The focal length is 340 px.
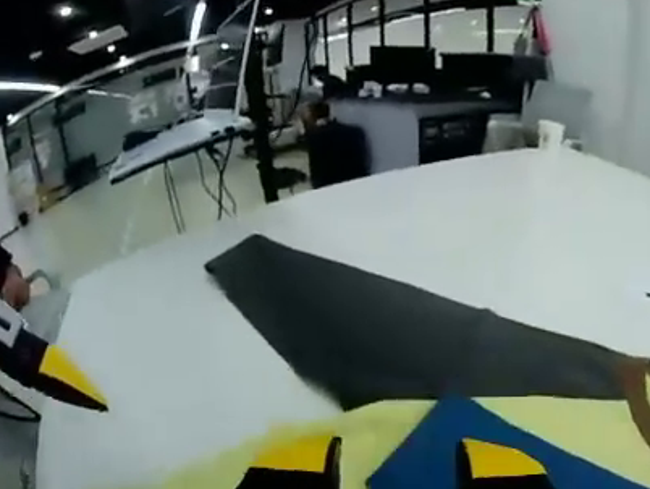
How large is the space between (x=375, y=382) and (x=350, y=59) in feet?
19.686

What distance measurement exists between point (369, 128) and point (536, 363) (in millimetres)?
2413

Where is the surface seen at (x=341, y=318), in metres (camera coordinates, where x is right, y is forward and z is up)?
(0.014, 0.280, -0.061)

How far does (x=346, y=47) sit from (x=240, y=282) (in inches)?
232.70

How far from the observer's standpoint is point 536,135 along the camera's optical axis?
6.344 ft

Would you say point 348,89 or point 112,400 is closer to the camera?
point 112,400

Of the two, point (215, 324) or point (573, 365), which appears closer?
point (573, 365)

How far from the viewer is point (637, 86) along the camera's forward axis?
4.520 feet

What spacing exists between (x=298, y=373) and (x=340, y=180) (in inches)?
104.52

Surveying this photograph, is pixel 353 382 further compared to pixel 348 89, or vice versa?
pixel 348 89

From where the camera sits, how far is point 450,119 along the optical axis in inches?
79.78

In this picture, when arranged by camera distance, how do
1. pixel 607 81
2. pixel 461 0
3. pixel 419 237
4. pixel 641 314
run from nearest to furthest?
pixel 641 314 → pixel 419 237 → pixel 607 81 → pixel 461 0

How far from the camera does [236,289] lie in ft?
1.122

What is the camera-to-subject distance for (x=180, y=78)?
5.236m

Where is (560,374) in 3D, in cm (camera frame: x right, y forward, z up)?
(15.9, 18.2, -8.8)

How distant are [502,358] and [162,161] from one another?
55.6 cm

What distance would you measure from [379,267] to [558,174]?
0.506 m

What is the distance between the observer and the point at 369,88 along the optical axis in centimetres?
242.6

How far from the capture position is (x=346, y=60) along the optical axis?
17.281ft

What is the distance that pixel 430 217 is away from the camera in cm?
43.0

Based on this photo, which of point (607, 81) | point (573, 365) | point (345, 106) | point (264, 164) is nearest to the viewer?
point (573, 365)

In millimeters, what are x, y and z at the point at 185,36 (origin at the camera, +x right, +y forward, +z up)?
(-2618, 4863, 3648)

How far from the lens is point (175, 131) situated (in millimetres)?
719
